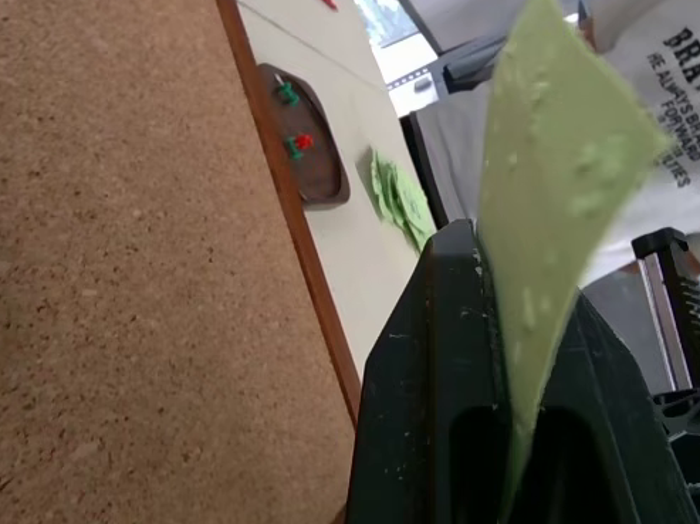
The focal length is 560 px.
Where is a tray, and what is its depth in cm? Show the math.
Pixel: (320, 173)
Edges: (284, 71), (330, 207)
Span in pixels = √((330 − 284)² + (207 − 71)²) = 144 px
Real span ≈ 8.8 cm
Distance = focal length × real span ÷ span in pixels = 560 × 8.8 ÷ 144 = 34.2 cm
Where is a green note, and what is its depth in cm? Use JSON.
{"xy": [582, 152], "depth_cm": 6.7}
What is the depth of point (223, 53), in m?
0.281
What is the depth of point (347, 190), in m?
0.382
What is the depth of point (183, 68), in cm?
24.0
